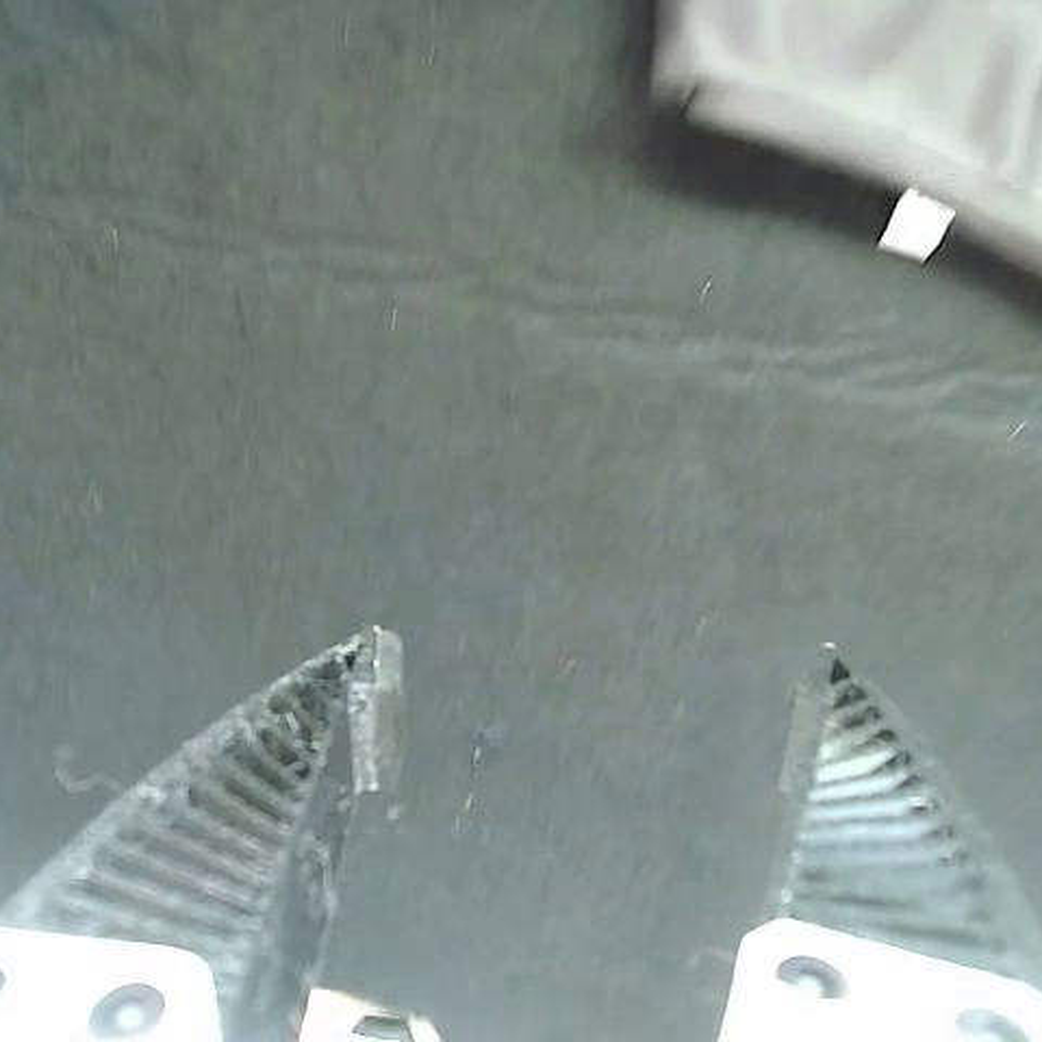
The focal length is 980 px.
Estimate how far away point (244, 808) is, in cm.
9.9
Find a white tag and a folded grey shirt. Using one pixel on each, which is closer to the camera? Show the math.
White tag: pixel (917, 224), depth ~ 27.2 cm
Folded grey shirt: pixel (956, 111), depth ~ 23.5 cm
Depths: 23.5 < 27.2
Closer to the camera: folded grey shirt
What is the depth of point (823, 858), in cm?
9.2
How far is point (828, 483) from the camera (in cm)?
27.9
